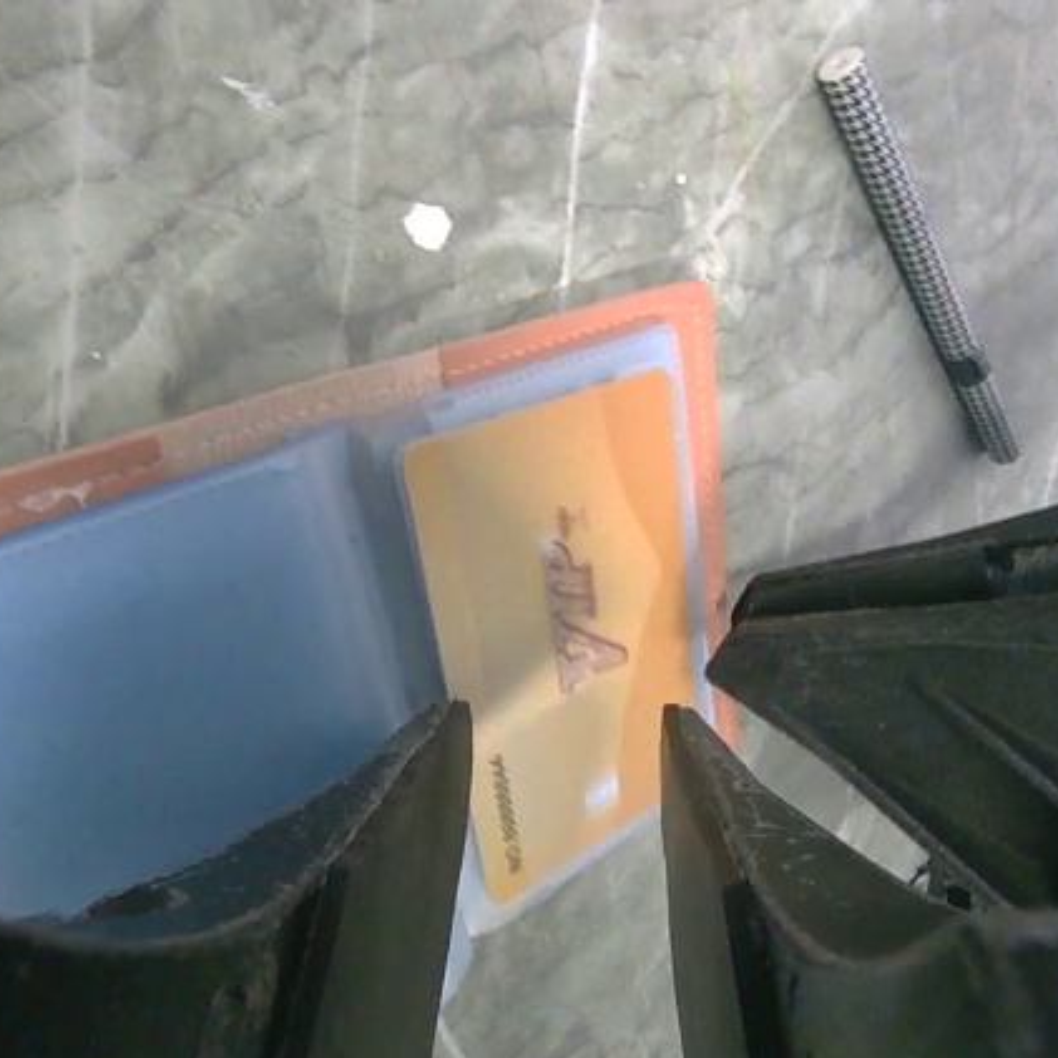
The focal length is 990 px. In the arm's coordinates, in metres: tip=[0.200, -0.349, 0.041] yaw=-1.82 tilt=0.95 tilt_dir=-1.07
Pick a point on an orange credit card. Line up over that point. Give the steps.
Orange credit card: pixel (559, 616)
Spot straight below the gripper: (518, 696)
Gap right in the image ≈ 0.008 m
Gap up in the image ≈ 0.011 m
Image right, in the arm's axes = (cos(yaw), sin(yaw)) = (cos(-1.82), sin(-1.82)) = (-0.247, -0.969)
Image up, in the arm's axes = (-sin(yaw), cos(yaw)) = (0.969, -0.247)
Move = gap right × image right + gap up × image up = 0.008 × (-0.247, -0.969) + 0.011 × (0.969, -0.247) = (0.009, -0.010) m
Target = tip + move = (0.200, -0.349) + (0.009, -0.010) = (0.209, -0.359) m
Length of the move = √(0.009² + (-0.010)²) = 0.013 m
Lined up to begin with (within 0.02 m)? 0.013 < 0.02, so yes
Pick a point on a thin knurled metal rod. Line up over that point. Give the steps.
Thin knurled metal rod: pixel (921, 252)
Spot straight below the gripper: (518, 696)
Gap right in the image ≈ 0.119 m
Gap up in the image ≈ 0.075 m
Image right, in the arm's axes = (cos(yaw), sin(yaw)) = (cos(-1.82), sin(-1.82)) = (-0.247, -0.969)
Image up, in the arm's axes = (-sin(yaw), cos(yaw)) = (0.969, -0.247)
Move = gap right × image right + gap up × image up = 0.119 × (-0.247, -0.969) + 0.075 × (0.969, -0.247) = (0.043, -0.134) m
Target = tip + move = (0.200, -0.349) + (0.043, -0.134) = (0.243, -0.483) m
Length of the move = √(0.043² + (-0.134)²) = 0.141 m
Lined up to begin with (within 0.02 m)? 0.141 ≥ 0.02, so no
